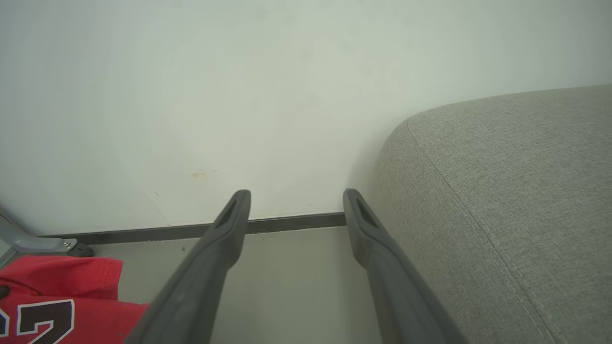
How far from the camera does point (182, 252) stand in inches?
24.59

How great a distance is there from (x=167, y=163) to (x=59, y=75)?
0.753 feet

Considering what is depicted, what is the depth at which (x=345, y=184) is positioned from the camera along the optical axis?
0.529 meters

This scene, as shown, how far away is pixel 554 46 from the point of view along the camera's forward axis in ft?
1.097

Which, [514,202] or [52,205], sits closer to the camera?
[514,202]

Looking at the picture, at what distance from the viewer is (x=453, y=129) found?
27.7 cm

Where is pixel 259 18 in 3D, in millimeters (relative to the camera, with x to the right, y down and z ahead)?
(-70, -250, 336)

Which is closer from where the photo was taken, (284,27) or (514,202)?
(514,202)

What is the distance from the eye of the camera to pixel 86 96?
0.415 metres

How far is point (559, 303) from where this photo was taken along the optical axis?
12.9 cm

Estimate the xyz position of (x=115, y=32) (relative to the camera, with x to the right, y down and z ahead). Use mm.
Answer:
(-300, -247, 350)

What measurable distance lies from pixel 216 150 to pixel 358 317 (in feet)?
1.433

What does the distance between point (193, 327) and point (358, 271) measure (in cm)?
49.8

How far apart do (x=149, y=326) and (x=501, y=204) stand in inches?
9.33

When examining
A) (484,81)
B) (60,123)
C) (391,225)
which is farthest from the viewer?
(60,123)

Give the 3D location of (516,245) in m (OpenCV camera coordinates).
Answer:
(0.149, 0.040, 0.162)

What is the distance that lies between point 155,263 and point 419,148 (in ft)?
2.233

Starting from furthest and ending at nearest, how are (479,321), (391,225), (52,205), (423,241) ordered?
(52,205) → (391,225) → (423,241) → (479,321)

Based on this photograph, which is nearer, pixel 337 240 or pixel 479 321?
pixel 479 321

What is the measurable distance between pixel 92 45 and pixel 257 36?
0.276 metres

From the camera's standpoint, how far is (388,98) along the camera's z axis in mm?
403

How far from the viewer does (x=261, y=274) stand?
1.802ft

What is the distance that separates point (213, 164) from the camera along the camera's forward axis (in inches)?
19.88
